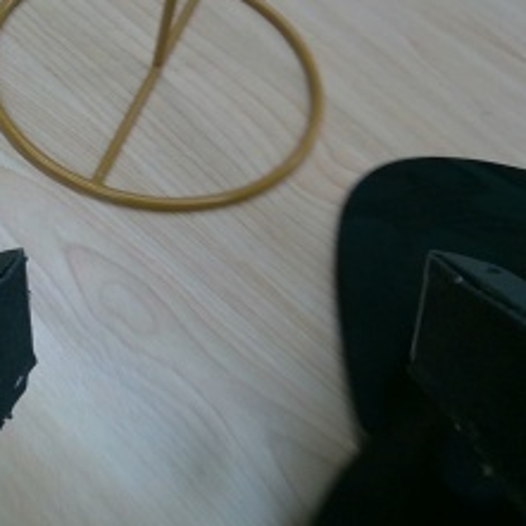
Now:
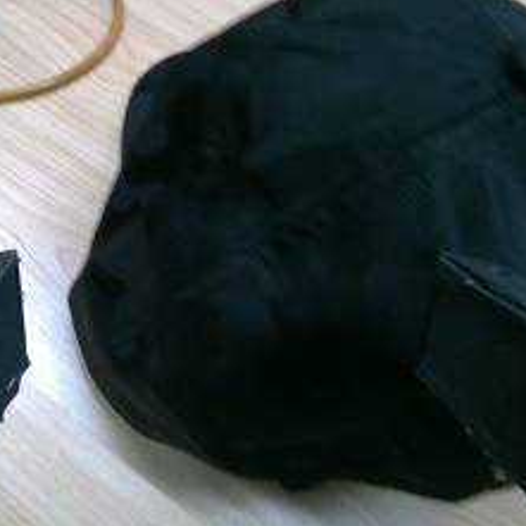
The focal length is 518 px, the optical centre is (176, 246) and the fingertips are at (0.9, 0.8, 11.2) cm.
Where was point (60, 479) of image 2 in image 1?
out of view
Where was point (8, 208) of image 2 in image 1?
[205, 367]
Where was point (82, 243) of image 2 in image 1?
[301, 432]
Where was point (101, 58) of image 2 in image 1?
[300, 160]
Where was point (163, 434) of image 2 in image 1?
out of view
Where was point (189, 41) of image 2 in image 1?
[397, 144]
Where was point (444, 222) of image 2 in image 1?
out of view
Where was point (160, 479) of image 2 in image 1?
out of view
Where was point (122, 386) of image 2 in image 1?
out of view
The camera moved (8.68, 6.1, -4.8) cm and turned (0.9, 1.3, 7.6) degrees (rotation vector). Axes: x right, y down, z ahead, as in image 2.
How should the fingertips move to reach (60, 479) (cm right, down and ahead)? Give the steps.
In image 1: out of view, so can't triangulate
Estimated depth ~ 18.0 cm
Right of the camera = (x - centre x) * depth / focal length = (60 - 176) * 18.0 / 518 = -4.0 cm
Down from the camera = (y - centre y) * depth / focal length = (479 - 246) * 18.0 / 518 = 8.1 cm
Offset = (right, down, depth) - fingertips = (-4.0, 8.1, 18.0) - (0.9, 0.8, 11.2) = (-4.9, 7.3, 6.8) cm
Between the fingers? no
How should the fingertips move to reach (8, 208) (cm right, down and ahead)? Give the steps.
In image 1: (205, 367)
Lens distortion: small
Without the rotation = (205, 367) rotated by (-0.9, -1.3, -7.6) degrees = (210, 371)
Disparity in x = 210 - 8 = 202 px
Pixels from centre = 210 - 176 = 34 px
Depth = (focal length * move right - pixels from centre * move ahead) / disparity = (518 * 8.68 - 34 * (-4.8)) / 202 = (4496.24 - (-163.2)) / 202 = 4659.44 / 202 = 23.1 cm
Right of the camera = (x - centre x) * depth / focal length = (8 - 176) * 23.1 / 518 = -7.5 cm
Down from the camera = (y - centre y) * depth / focal length = (208 - 246) * 23.1 / 518 = -1.7 cm
Offset = (right, down, depth) - fingertips = (-7.5, -1.7, 23.1) - (0.9, 0.8, 11.2) = (-8.4, -2.5, 11.9) cm
Between the fingers? no
